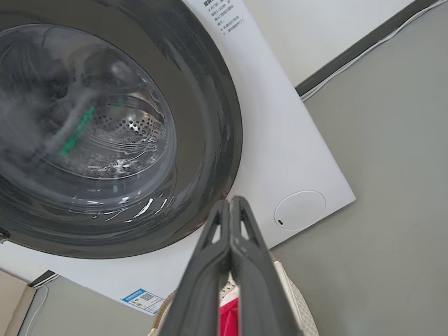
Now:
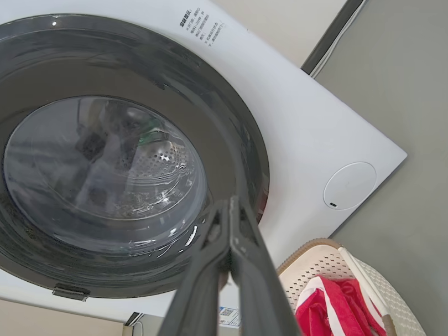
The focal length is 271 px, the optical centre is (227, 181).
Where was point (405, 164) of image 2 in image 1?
[351, 206]
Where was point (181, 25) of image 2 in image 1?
[204, 4]
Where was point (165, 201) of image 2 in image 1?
[120, 169]
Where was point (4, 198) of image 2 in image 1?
out of view
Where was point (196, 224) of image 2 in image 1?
[152, 197]
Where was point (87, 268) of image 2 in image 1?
[16, 210]
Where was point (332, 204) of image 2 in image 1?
[280, 222]
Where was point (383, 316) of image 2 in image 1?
hidden
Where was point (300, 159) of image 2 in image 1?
[266, 171]
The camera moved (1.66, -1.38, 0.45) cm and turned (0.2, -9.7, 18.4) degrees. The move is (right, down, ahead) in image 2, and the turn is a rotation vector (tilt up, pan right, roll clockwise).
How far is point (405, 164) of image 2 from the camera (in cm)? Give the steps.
In image 1: (351, 206)
Lens distortion: small
Without the rotation = (351, 206) rotated by (-0.2, 9.7, -18.4) degrees = (413, 157)
Parallax in x = 413 - 405 = 8 px, too small to triangulate
Depth by eye ~ 51.6 cm
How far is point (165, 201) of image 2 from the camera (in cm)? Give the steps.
In image 1: (120, 169)
Lens distortion: small
Without the rotation = (120, 169) rotated by (-0.2, 9.7, -18.4) degrees = (171, 196)
Parallax in x = 171 - 165 = 6 px, too small to triangulate
Depth by eye ~ 50.8 cm
